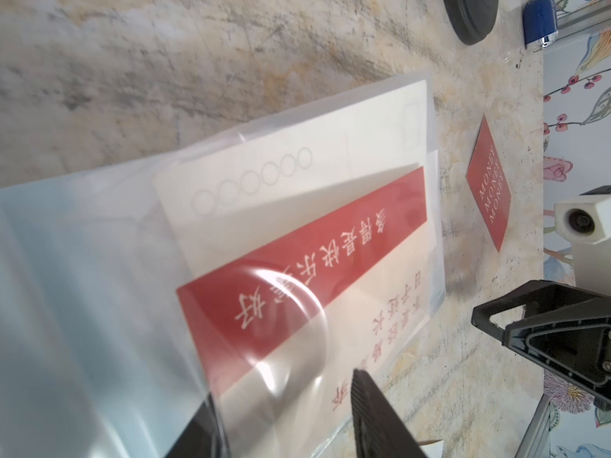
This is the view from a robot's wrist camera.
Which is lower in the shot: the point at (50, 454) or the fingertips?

In the shot, the point at (50, 454) appears lower than the fingertips.

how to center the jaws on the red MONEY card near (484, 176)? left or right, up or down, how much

About 223 millimeters to the right and 1 millimeter up.

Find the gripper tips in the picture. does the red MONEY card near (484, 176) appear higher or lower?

The red MONEY card near (484, 176) is higher in the picture.

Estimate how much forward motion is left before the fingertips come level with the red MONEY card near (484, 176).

Approximately 254 millimeters.

